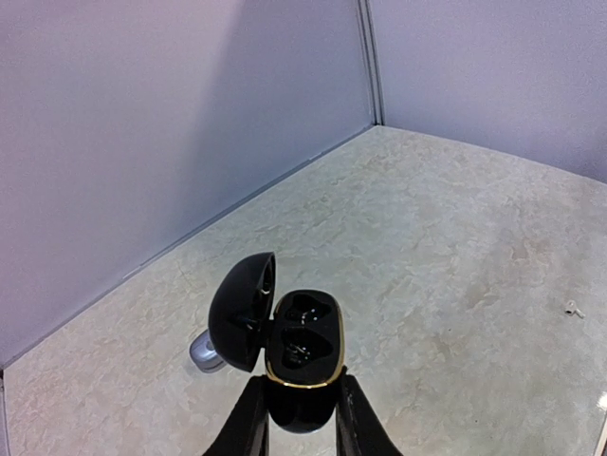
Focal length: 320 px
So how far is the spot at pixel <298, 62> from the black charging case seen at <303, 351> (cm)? Around 73.8 cm
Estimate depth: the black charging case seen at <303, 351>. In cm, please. Around 8.8 cm
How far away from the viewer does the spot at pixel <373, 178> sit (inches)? Around 26.1 in
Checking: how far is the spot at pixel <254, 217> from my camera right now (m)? Around 0.628 m
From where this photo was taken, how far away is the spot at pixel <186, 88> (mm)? Around 544 mm
